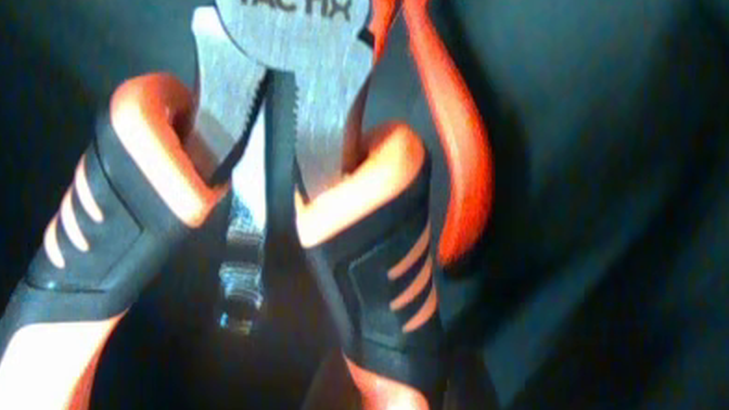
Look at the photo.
What depth would a depth sensor at the camera report for the spot at (71, 39)? Measure in cm. Answer in a sentence. The estimated depth of the spot at (71, 39) from the camera is 15.1 centimeters.
the depth at the spot at (494, 89)? Measure in cm. Answer in a sentence. Seen from the camera, the spot at (494, 89) lies at a depth of 15.1 centimeters.
Could you check which is nearer to the camera, the spot at (242, 331) or the spot at (692, 179)? Answer in a sentence. In this photo, of the spot at (242, 331) and the spot at (692, 179), the one closer to the camera is the spot at (692, 179).
How far does the camera sit from the spot at (537, 214)? Measure in cm. Answer in a sentence. The spot at (537, 214) has a depth from the camera of 16.6 centimeters.
So how far away from us is the spot at (596, 199) in this picture? Measure in cm. Use a full sentence. The distance between the camera and the spot at (596, 199) comes out to 16.2 centimeters.
Compute the depth of the spot at (464, 160) in camera coordinates. Measure in cm. Answer in a sentence. In camera coordinates, the spot at (464, 160) has a depth of 14.9 centimeters.
